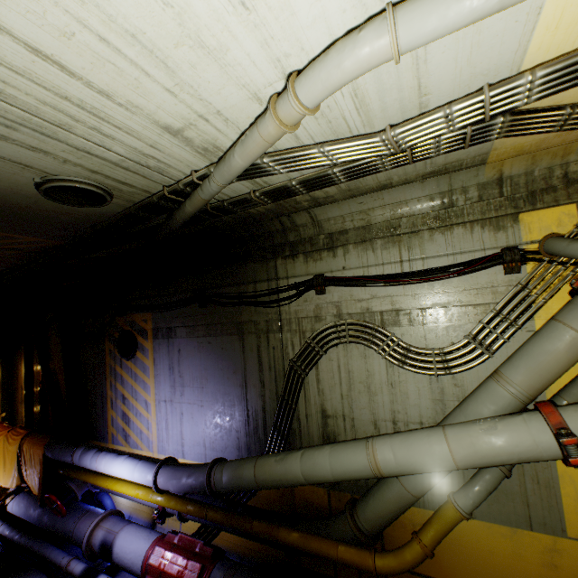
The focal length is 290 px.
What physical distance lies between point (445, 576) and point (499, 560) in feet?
2.87

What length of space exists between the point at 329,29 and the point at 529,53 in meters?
1.67

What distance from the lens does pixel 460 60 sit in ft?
7.50

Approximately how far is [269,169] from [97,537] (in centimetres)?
870

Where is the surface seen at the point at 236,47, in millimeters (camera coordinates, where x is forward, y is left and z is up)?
(2020, 369, 1688)

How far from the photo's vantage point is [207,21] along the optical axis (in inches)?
71.9

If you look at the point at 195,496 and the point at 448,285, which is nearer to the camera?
the point at 448,285

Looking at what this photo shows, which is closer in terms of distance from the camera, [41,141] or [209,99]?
[209,99]

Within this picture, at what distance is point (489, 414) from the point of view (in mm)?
3719

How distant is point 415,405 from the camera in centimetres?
479

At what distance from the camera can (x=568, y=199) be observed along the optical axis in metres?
4.01

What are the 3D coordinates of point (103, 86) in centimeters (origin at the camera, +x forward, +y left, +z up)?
(225, 145, 158)

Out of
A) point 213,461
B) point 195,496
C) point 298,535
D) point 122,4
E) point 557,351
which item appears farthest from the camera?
point 195,496

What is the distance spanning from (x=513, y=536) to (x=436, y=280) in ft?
12.5

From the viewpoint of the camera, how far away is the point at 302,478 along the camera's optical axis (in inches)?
171

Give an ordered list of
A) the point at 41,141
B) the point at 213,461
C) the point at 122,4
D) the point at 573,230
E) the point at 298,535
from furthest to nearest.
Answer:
the point at 213,461
the point at 298,535
the point at 573,230
the point at 41,141
the point at 122,4

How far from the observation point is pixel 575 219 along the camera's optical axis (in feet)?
13.0

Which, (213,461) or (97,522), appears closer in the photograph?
(213,461)

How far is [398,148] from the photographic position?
10.6ft

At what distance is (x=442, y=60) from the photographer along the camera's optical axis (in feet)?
7.48

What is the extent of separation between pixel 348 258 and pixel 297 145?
257 cm

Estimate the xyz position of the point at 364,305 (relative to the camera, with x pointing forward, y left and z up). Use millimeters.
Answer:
(5223, -1363, -302)

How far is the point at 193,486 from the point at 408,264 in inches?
218
